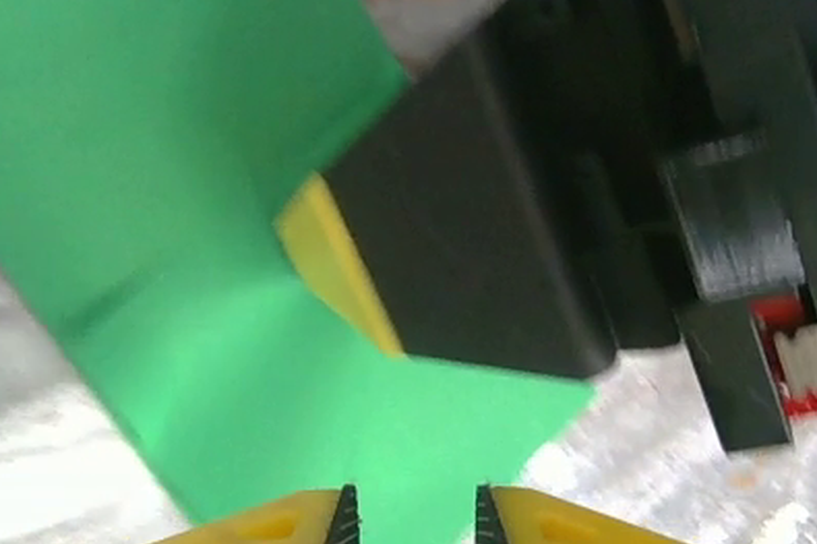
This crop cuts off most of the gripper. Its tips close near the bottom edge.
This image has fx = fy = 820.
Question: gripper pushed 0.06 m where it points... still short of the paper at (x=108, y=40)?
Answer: yep

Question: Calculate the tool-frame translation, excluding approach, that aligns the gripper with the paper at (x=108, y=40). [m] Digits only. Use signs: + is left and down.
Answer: (0.061, -0.036)

